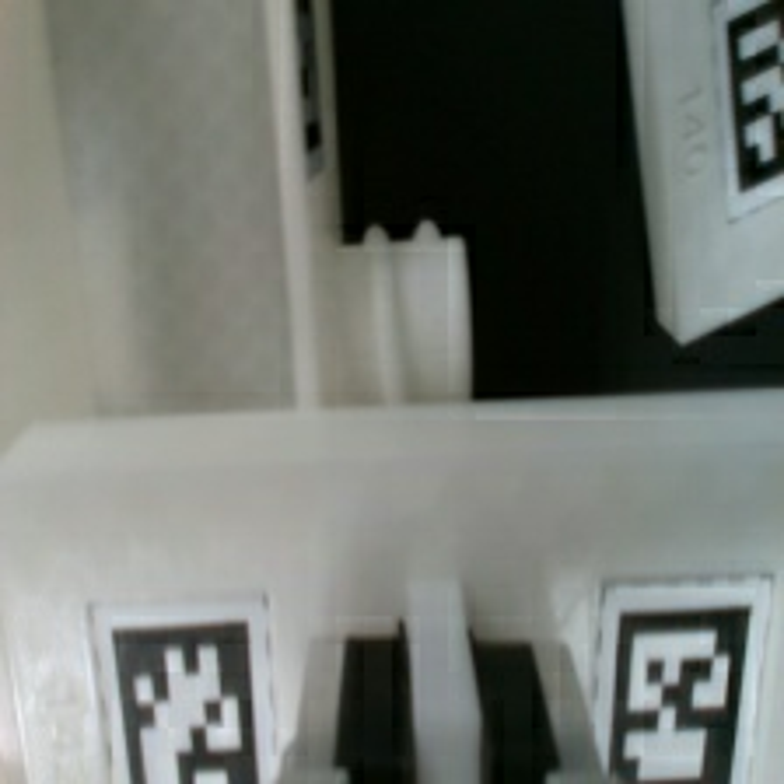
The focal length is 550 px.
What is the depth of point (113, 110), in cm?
12.4
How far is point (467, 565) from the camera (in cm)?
7.4
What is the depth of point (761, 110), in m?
0.111
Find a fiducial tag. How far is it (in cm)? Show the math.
Location: (176, 701)
Edge pixels: (106, 695), (267, 689)
Span in the image = √((267 − 106)² + (695 − 689)²) = 161 px
Actual span ≈ 2.2 cm
Distance from the camera = focal length × actual span / span in the image = 550 × 2.2 / 161 = 7.5 cm
